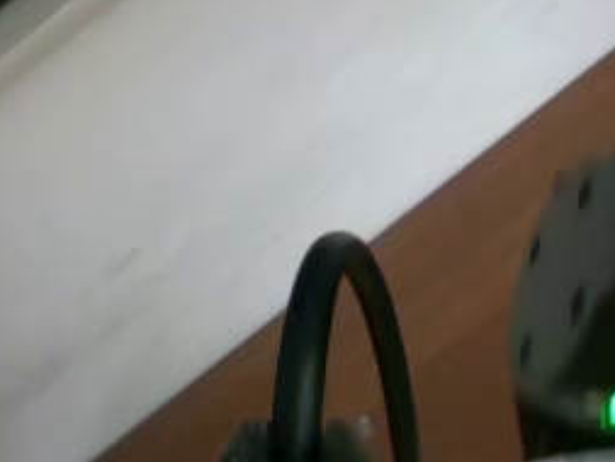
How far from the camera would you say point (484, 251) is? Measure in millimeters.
Looks like 730 mm.
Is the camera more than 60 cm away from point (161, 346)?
Yep.
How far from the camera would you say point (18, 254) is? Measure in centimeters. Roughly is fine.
I'd say 64 cm.
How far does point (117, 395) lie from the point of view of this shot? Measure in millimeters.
776 mm from the camera.
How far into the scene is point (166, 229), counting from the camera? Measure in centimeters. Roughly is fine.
Looks like 69 cm.
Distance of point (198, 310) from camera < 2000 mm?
Yep.
